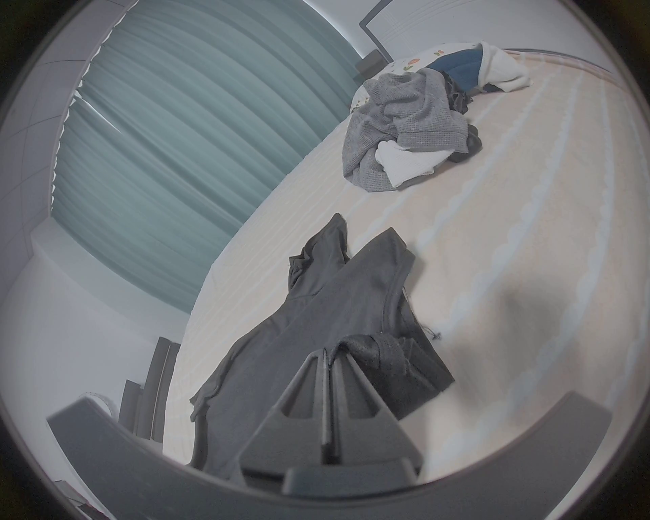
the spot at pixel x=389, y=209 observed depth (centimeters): 23
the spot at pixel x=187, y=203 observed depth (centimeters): 124
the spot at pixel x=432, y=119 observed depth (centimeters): 15
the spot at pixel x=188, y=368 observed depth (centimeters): 49
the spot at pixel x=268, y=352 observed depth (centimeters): 22
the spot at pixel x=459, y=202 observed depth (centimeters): 16
